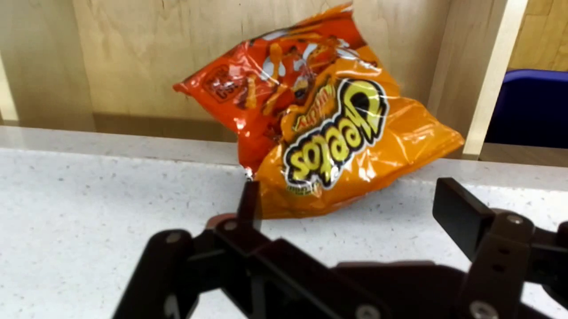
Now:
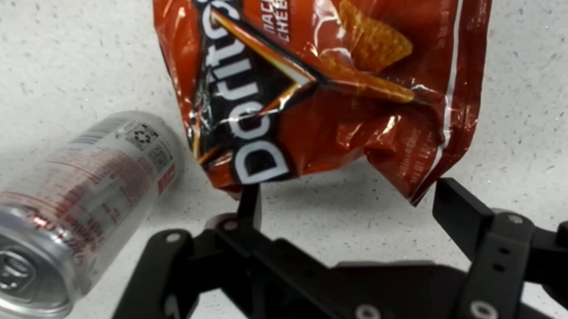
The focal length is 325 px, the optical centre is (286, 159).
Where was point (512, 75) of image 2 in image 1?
out of view
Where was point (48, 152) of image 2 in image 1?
out of view
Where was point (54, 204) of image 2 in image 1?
out of view
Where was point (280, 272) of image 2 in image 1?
on the gripper
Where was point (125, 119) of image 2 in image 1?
out of view
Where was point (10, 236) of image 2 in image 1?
out of view
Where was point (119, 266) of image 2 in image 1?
out of view
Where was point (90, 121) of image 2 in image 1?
out of view
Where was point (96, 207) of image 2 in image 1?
out of view
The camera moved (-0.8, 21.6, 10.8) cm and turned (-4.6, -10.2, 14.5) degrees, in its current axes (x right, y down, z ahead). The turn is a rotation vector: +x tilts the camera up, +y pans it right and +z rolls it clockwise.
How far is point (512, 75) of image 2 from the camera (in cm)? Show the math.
Match in image 1: out of view, so can't triangulate
Depth ≈ 17.0 cm
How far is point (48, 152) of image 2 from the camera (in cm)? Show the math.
Match in image 1: out of view, so can't triangulate
Depth ≈ 22.6 cm
